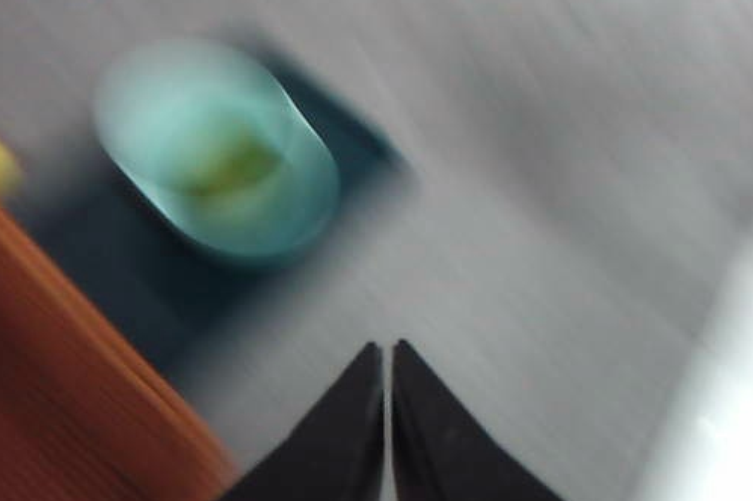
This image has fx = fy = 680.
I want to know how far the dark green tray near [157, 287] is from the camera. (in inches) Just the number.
16.6
